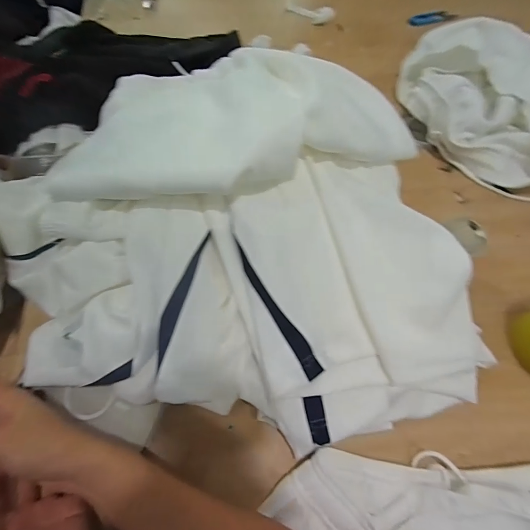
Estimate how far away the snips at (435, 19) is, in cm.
66.9
